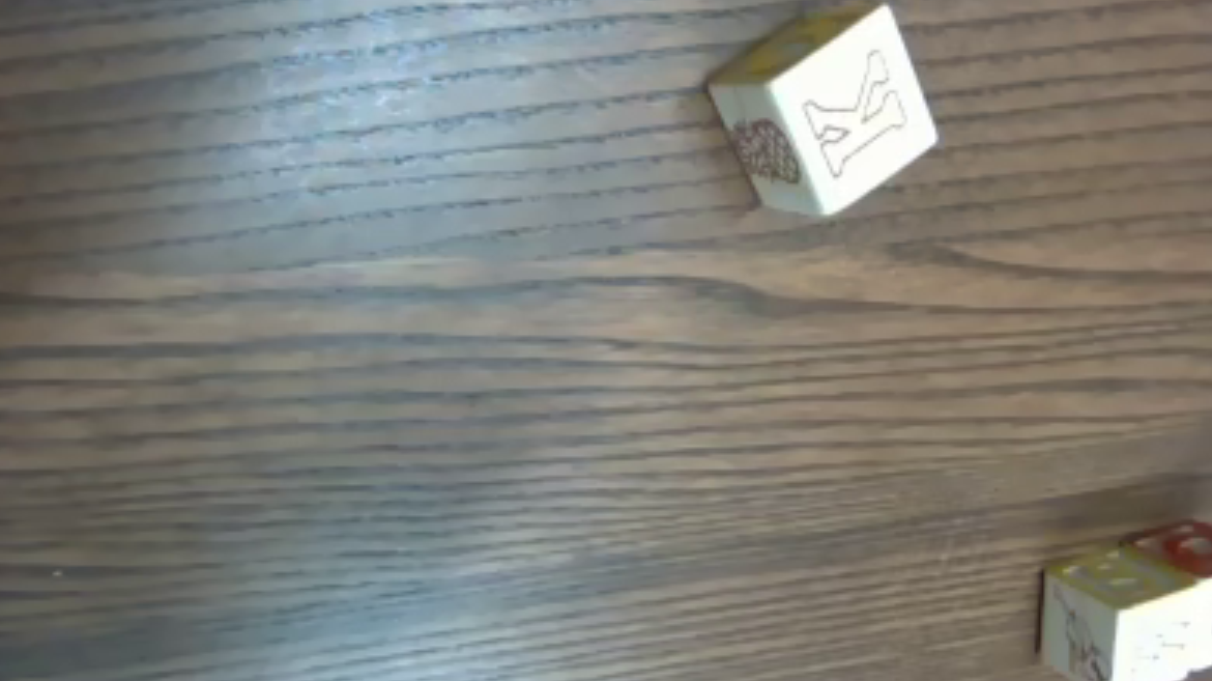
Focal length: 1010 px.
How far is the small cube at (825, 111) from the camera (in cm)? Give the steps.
True span ≈ 3.9 cm
Edges: (737, 156), (912, 68)
Span in pixels = sqrt((912 - 737)^2 + (156 - 68)^2) = 196 px
Depth = focal length * true span / span in pixels = 1010 * 3.9 / 196 = 20.1 cm
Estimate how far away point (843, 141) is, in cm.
19.8
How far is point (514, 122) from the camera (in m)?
0.205
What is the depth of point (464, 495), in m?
0.226
